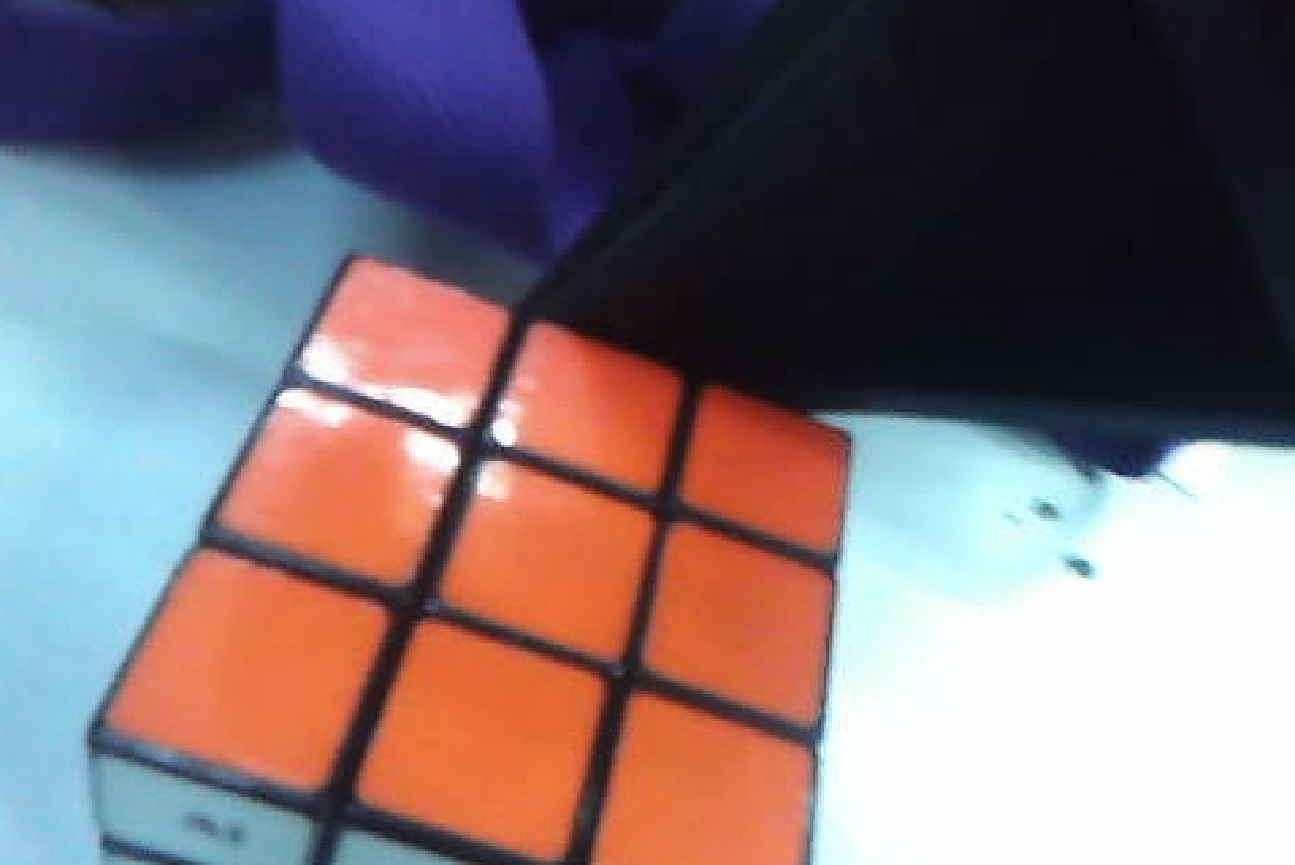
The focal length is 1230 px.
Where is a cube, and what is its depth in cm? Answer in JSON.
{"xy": [478, 665], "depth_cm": 9.8}
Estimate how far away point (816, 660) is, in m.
0.108
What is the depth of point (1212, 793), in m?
0.189
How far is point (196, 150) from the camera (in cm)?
20.4
